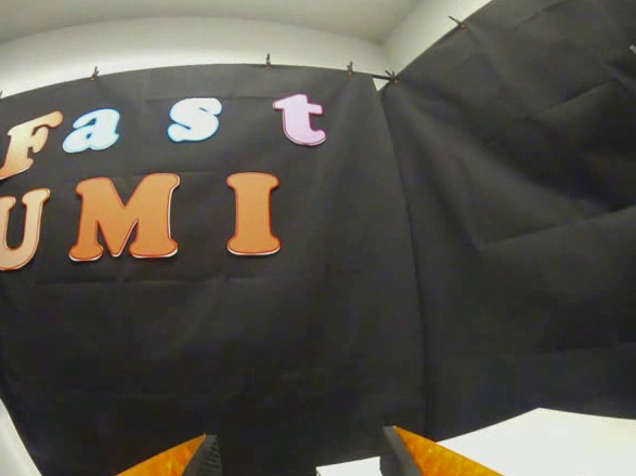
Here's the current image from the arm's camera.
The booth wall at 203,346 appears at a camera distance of 109 centimetres.
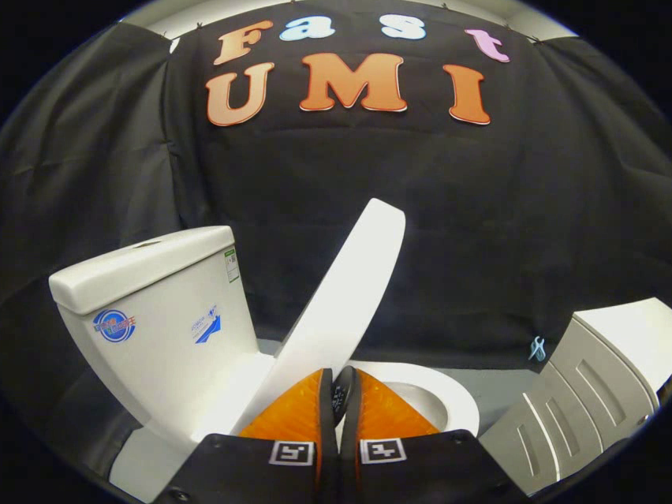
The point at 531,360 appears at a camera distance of 99 centimetres.
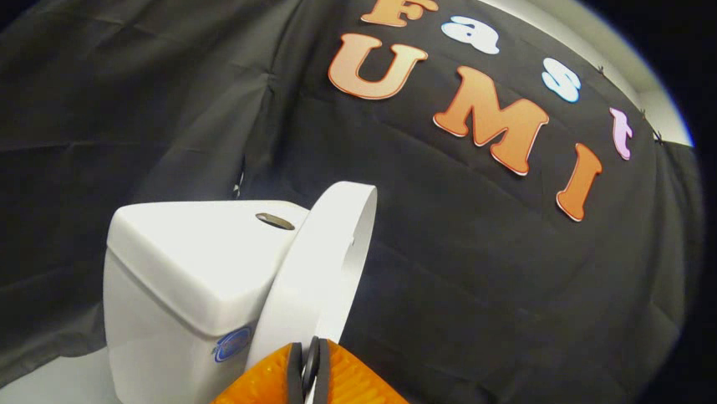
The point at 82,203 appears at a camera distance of 64 centimetres.
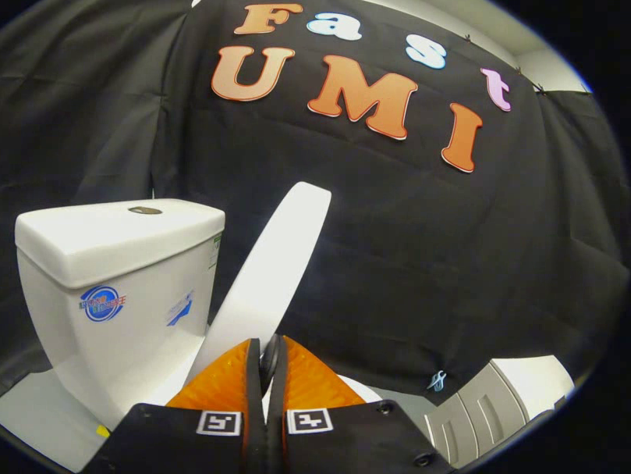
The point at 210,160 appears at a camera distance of 106 centimetres.
